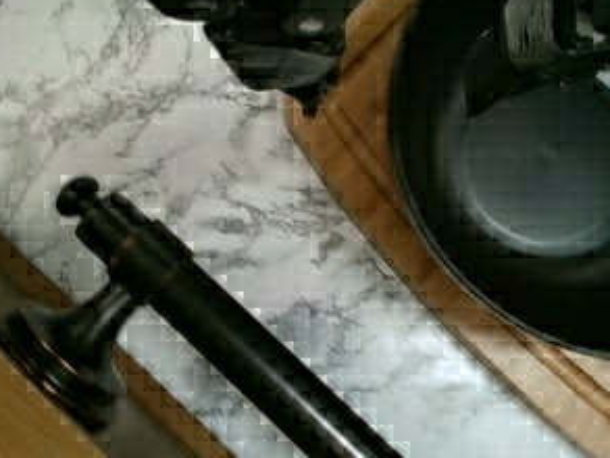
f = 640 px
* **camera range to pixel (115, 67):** 12 inches.
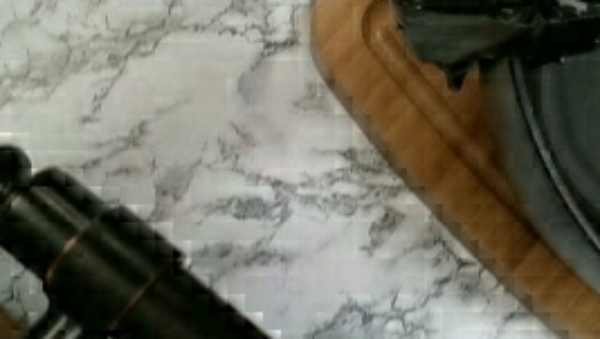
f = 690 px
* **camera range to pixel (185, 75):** 10 inches.
